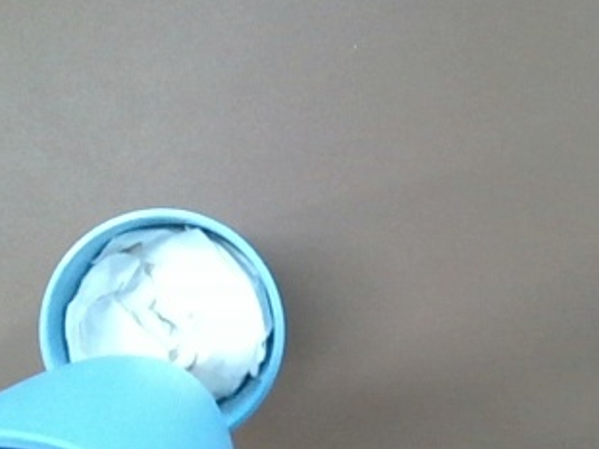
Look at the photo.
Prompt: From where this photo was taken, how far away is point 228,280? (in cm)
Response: I'd estimate 24.6 cm.

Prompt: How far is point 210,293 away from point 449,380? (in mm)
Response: About 150 mm apart.

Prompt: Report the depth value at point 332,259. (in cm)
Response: It's about 34.4 cm away.

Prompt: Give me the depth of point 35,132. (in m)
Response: Roughly 0.342 m.

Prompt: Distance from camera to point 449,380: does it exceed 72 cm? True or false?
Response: false

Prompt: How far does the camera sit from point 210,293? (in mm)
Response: Point 210,293 sits about 244 mm away.

